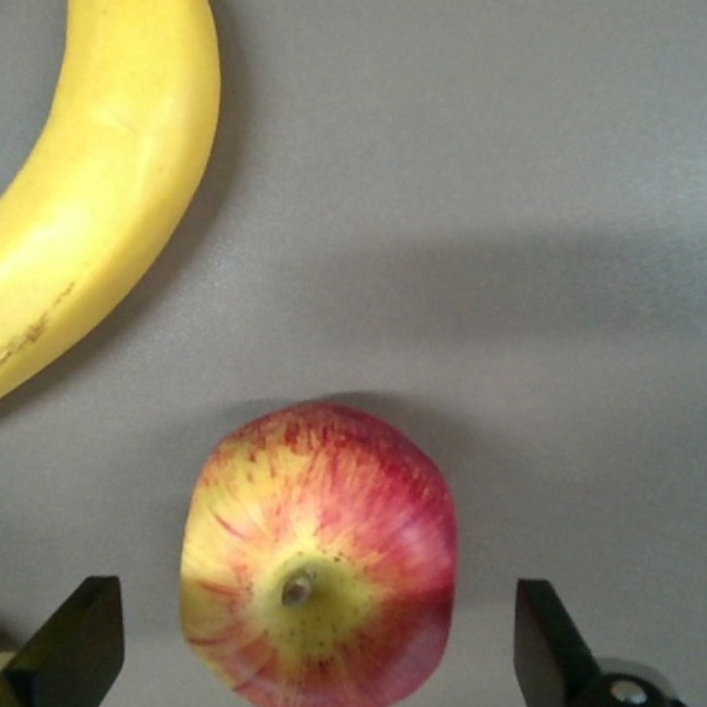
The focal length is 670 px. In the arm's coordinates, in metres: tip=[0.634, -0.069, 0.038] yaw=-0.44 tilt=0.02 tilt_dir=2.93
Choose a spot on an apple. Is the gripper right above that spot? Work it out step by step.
Apple: at (318, 559)
Going straight down, the gripper lands at: (318, 617)
Error right in the picture ≈ 0.001 m
Error up in the picture ≈ 0.023 m
Picture right, in the arm's axes = (cos(yaw), sin(yaw)) = (cos(-0.44), sin(-0.44)) = (0.905, -0.426)
Picture up, in the arm's axes = (-sin(yaw), cos(yaw)) = (0.426, 0.905)
Move = error right × picture right + error up × picture up = 0.001 × (0.905, -0.426) + 0.023 × (0.426, 0.905) = (0.011, 0.020) m
New position = tip + move = (0.634, -0.069) + (0.011, 0.020) = (0.645, -0.049) m
Length of the move = √(0.011² + 0.020²) = 0.023 m
Lined up (within 0.02 m)? 0.023 ≥ 0.02, so no
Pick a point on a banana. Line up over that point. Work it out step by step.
Banana: at (28, 237)
Going straight down, the gripper lands at: (318, 617)
Error right in the picture ≈ -0.068 m
Error up in the picture ≈ 0.094 m
Picture right, in the arm's axes = (cos(yaw), sin(yaw)) = (cos(-0.44), sin(-0.44)) = (0.905, -0.426)
Picture up, in the arm's axes = (-sin(yaw), cos(yaw)) = (0.426, 0.905)
Move = error right × picture right + error up × picture up = -0.068 × (0.905, -0.426) + 0.094 × (0.426, 0.905) = (-0.021, 0.114) m
New position = tip + move = (0.634, -0.069) + (-0.021, 0.114) = (0.613, 0.045) m
Length of the move = √((-0.021)² + 0.114²) = 0.116 m
Lined up before moving (within 0.02 m)? 0.116 ≥ 0.02, so no
